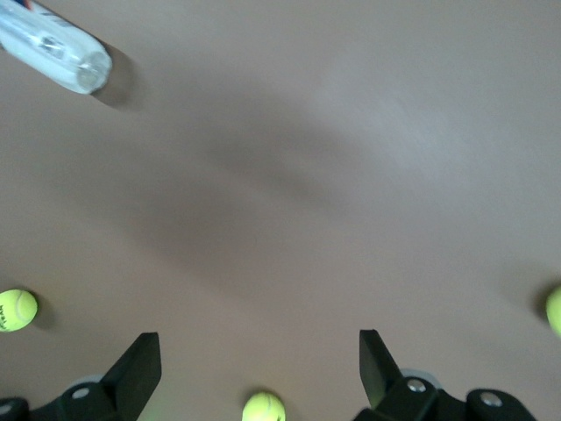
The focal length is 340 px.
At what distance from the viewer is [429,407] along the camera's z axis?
0.310ft

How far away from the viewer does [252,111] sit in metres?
0.450

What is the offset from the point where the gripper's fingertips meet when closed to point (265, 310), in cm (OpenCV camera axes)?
(-1.6, 9.2, 35.6)

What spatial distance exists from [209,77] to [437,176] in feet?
1.056

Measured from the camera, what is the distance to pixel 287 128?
446 mm

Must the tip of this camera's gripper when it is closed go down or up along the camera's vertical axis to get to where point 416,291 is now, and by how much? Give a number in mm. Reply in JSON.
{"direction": "down", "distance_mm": 50}

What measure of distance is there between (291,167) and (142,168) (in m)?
0.225

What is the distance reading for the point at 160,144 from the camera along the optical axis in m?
0.487

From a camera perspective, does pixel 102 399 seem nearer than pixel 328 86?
Yes

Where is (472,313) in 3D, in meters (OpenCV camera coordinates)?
(0.258, 0.138, 0.457)

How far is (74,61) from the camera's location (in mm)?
424

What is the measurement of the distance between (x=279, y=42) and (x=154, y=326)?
481mm

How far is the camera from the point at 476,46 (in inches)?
14.98

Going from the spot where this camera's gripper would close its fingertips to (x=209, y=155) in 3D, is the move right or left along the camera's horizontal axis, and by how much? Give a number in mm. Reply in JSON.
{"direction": "left", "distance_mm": 91}

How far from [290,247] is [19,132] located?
1.518ft

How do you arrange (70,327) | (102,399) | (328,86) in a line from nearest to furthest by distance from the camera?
1. (102,399)
2. (328,86)
3. (70,327)

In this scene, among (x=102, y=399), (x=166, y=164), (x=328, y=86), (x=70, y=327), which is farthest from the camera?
(x=70, y=327)

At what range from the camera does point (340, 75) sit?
1.368 feet

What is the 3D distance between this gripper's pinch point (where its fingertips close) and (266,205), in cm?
32.2

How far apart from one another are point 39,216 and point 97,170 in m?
0.147

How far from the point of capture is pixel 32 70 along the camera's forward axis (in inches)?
19.65

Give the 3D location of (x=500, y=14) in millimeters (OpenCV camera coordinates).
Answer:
(239, -217, 369)

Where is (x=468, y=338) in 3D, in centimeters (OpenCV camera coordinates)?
(25.8, 17.6, 46.6)

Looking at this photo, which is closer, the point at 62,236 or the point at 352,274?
the point at 352,274

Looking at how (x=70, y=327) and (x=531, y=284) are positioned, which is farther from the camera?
(x=70, y=327)

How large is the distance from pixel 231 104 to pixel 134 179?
19.0 cm

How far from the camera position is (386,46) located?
0.399 metres
